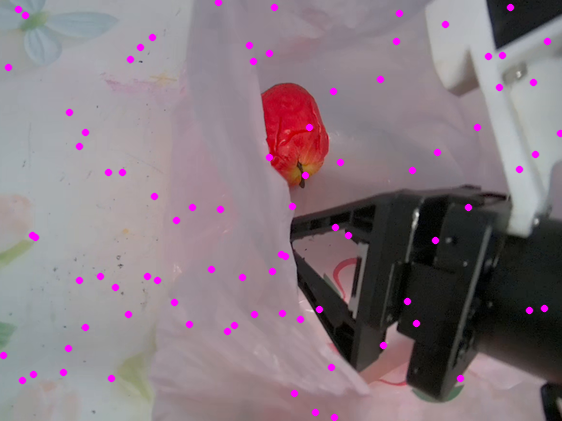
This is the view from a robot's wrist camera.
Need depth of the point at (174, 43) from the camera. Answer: 359 mm.
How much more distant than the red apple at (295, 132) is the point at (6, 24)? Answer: 95 mm.
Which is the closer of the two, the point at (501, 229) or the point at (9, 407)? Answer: The point at (501, 229).
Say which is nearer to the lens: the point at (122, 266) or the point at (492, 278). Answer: The point at (492, 278).
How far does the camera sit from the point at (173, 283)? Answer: 238 mm.
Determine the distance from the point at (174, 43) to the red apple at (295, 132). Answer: 202 mm.
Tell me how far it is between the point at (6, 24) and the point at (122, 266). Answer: 253 mm.
